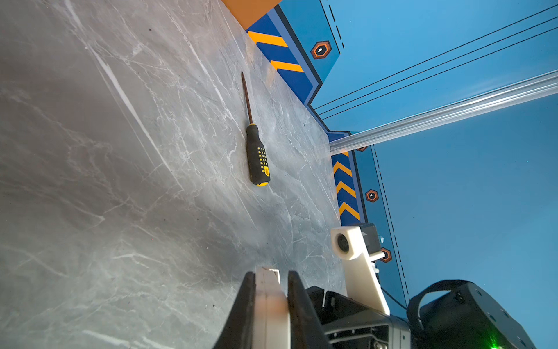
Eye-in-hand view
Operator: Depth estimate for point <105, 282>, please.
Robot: Looks like 0.140m.
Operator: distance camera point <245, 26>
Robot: Its depth is about 0.385m.
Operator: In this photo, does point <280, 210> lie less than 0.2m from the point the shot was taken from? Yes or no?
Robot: no
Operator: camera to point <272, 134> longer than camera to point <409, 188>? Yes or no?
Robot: no
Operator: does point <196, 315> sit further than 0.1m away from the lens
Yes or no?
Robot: yes
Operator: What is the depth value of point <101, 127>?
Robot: About 0.157m.
